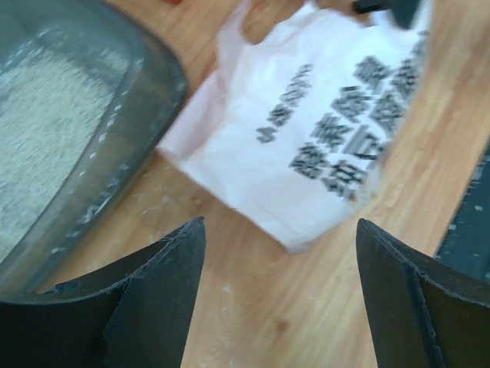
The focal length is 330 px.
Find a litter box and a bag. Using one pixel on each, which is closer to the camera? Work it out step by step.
Litter box: at (70, 83), depth ~ 40.5 cm
Bag: at (282, 132), depth ~ 24.2 cm
Comparison: 24.2 < 40.5
Answer: bag
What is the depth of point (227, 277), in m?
0.38
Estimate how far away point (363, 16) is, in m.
0.46
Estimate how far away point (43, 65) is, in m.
0.41
